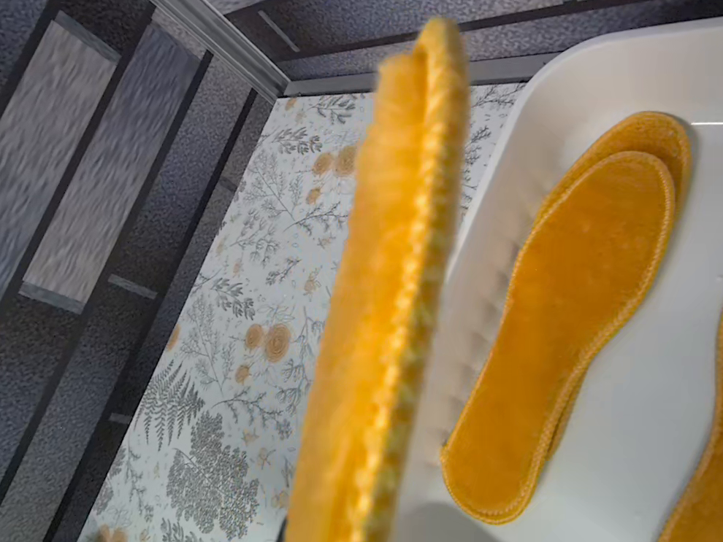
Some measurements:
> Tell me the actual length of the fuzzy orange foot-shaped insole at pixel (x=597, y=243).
Probably 0.274 meters.
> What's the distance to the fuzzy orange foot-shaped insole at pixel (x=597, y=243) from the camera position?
Maybe 0.317 meters.
